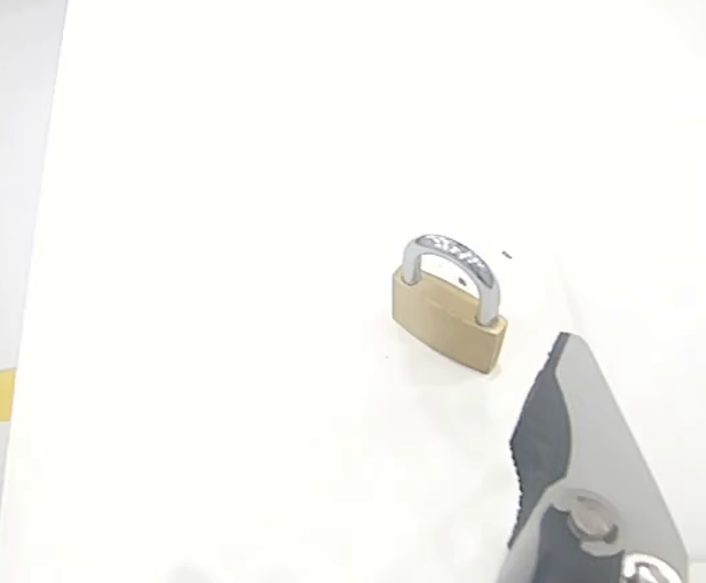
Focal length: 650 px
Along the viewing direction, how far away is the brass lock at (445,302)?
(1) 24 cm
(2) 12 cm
1

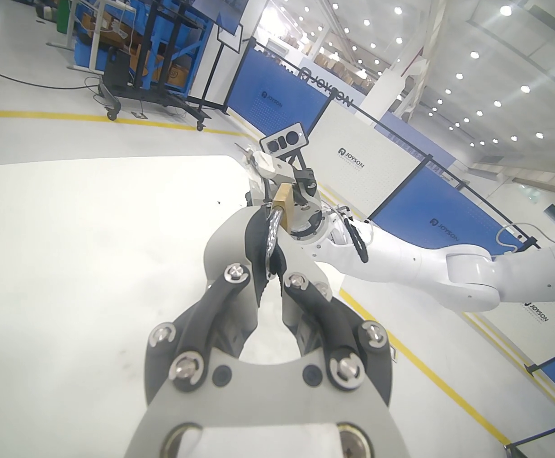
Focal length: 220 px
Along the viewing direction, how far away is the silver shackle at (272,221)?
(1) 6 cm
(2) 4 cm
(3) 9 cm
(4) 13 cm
4

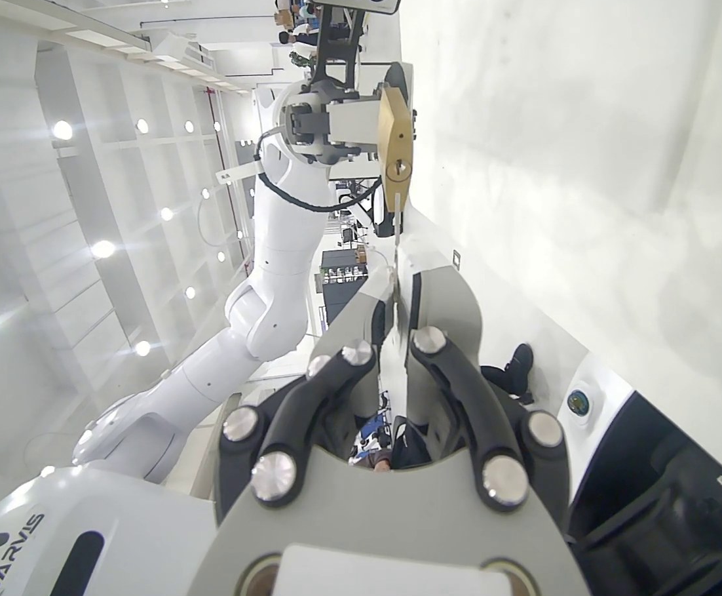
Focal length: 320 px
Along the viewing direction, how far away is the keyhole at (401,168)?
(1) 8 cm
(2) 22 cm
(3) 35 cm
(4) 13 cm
4

